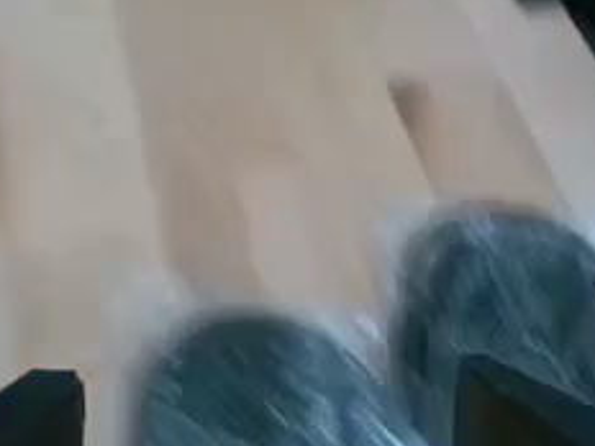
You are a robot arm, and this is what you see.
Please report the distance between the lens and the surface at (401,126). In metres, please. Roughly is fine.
0.31 metres
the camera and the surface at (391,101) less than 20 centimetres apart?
nope
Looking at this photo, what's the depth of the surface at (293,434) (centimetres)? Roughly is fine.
23 centimetres
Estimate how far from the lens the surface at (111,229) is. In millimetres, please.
261 millimetres
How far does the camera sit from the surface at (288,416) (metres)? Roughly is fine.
0.23 metres
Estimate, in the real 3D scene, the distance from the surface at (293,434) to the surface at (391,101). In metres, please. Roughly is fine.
0.14 metres
